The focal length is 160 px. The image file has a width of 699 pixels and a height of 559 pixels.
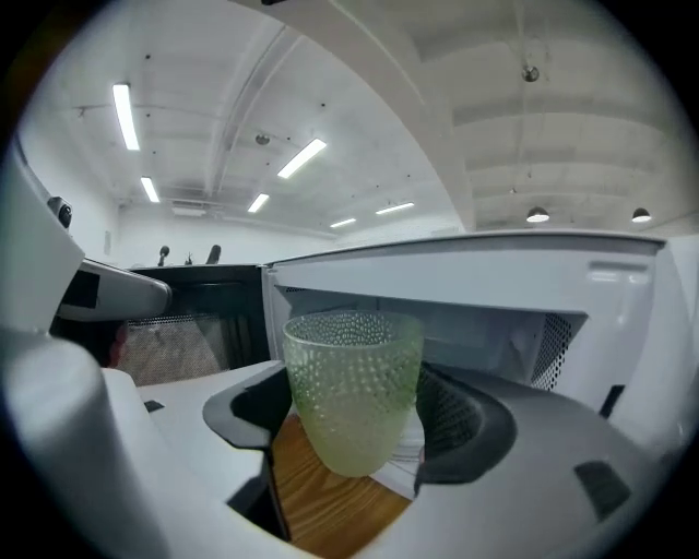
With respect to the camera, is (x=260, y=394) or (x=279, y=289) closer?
(x=260, y=394)

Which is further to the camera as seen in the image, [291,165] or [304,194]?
[304,194]

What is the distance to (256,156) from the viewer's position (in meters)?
3.080

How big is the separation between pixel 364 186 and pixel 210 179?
15.104 feet

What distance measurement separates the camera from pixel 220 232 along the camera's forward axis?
187.59 inches

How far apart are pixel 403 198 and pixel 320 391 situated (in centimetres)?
694.2

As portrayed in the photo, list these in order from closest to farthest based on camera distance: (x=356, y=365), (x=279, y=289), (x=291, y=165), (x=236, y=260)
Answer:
(x=356, y=365) → (x=279, y=289) → (x=291, y=165) → (x=236, y=260)

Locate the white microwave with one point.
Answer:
(492, 283)

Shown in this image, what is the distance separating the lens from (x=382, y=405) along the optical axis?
0.107m

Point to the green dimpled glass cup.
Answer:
(352,388)

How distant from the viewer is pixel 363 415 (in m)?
0.106

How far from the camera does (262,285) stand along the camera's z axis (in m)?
0.217

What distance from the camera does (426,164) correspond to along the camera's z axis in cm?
378.7

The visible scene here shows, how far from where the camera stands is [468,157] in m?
2.923

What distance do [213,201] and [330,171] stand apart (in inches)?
152.06

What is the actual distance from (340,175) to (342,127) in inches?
72.65

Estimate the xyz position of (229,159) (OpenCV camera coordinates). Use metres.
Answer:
(-2.959, -2.939, 2.939)

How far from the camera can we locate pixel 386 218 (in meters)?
6.826

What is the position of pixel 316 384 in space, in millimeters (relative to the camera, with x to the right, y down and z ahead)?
(-26, 75, 106)
